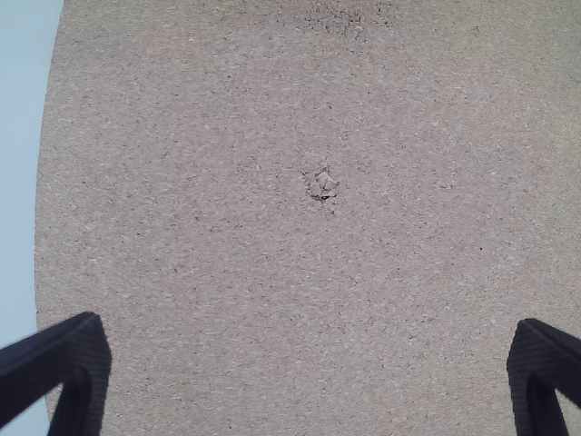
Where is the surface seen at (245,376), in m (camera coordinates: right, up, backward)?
(-0.027, -0.059, -0.190)

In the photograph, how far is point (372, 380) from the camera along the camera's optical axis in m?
0.197

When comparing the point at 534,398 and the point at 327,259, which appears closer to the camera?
the point at 534,398

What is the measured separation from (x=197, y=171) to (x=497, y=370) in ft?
0.508

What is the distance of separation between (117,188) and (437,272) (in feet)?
0.438

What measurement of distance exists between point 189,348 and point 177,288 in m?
0.024

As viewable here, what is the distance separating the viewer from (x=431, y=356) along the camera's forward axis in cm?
20.0

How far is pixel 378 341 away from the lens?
197mm

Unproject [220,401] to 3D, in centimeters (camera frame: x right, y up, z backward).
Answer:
(-3.7, -7.0, -18.9)

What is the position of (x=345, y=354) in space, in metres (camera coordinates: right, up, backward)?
(0.013, -0.051, -0.196)

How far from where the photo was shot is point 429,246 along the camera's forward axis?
20.0 centimetres

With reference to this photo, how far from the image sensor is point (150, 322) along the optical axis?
7.31 inches

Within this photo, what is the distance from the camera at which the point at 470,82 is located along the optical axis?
20.3cm

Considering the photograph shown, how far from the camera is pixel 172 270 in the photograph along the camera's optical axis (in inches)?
7.36

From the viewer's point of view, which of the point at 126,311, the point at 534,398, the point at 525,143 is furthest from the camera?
the point at 525,143

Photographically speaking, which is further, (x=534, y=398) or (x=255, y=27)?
(x=255, y=27)

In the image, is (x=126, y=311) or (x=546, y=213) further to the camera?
(x=546, y=213)

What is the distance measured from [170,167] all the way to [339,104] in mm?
71

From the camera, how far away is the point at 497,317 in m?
0.204

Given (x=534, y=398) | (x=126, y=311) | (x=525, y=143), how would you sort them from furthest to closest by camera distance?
(x=525, y=143) → (x=126, y=311) → (x=534, y=398)

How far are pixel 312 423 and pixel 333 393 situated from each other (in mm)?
16

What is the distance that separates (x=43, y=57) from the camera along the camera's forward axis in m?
0.181

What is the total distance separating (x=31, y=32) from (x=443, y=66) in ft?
0.625
